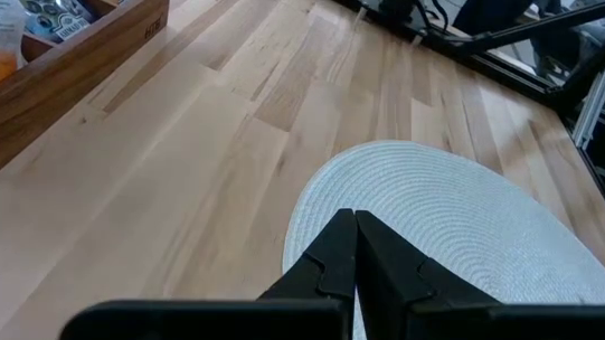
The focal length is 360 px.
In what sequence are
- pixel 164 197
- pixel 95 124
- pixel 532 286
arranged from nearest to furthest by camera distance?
1. pixel 164 197
2. pixel 95 124
3. pixel 532 286

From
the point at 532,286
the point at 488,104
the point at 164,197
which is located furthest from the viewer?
the point at 488,104

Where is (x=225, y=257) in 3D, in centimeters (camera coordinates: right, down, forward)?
(-5.0, 5.7, 24.2)

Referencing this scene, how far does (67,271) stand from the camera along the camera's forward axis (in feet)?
0.677

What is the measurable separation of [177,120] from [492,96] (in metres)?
0.512

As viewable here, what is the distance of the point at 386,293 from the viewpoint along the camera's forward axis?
2.75 inches

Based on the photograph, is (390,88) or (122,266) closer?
(122,266)

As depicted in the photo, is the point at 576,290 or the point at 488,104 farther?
the point at 488,104

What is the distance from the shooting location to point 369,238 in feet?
0.274

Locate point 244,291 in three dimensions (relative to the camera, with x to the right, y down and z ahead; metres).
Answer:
(-0.036, 0.076, 0.231)

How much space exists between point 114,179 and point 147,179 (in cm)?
2.0

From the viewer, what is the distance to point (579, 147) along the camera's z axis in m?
0.575

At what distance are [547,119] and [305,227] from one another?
22.08 inches

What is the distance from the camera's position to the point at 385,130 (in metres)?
0.406

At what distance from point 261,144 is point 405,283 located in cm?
26.9

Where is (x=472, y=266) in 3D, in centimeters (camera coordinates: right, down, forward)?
(15.0, 8.5, 30.9)

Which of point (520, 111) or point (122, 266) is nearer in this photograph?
point (122, 266)

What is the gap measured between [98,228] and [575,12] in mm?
694

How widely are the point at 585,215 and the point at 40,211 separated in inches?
22.15

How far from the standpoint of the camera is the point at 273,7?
515 millimetres

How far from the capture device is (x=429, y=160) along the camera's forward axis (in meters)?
0.394

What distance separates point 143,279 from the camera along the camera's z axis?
216 mm

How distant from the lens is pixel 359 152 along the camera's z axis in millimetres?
361
